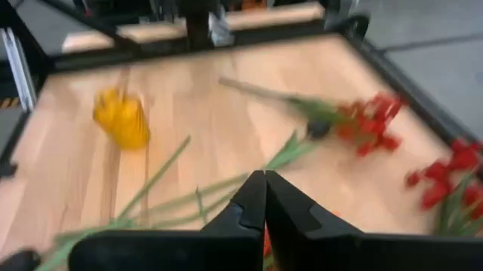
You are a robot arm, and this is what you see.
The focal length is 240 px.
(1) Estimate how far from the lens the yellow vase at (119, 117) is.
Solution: 36.1 cm
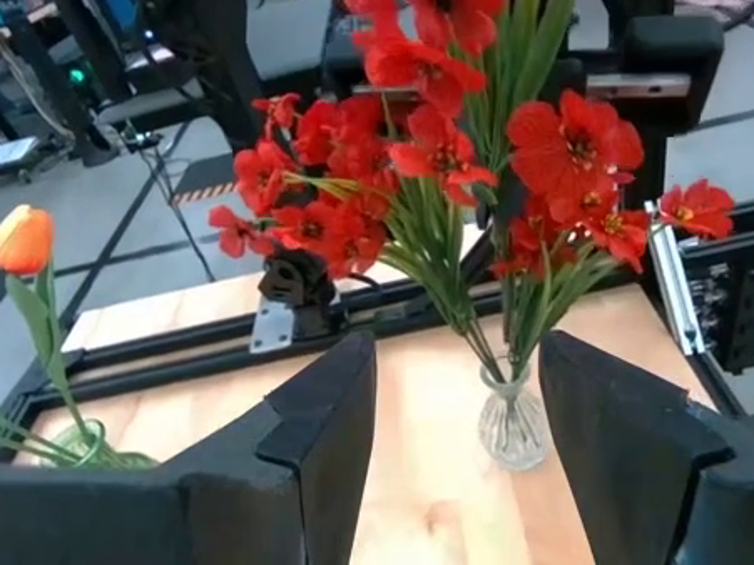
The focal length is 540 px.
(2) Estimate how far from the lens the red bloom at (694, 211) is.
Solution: 26.4 cm
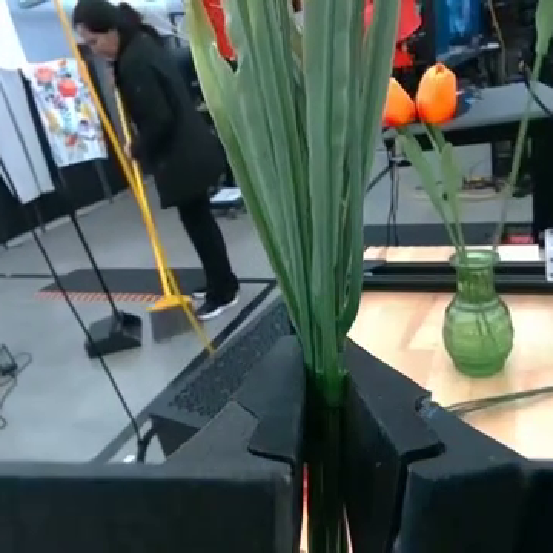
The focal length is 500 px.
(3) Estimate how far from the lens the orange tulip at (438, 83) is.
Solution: 40.1 cm
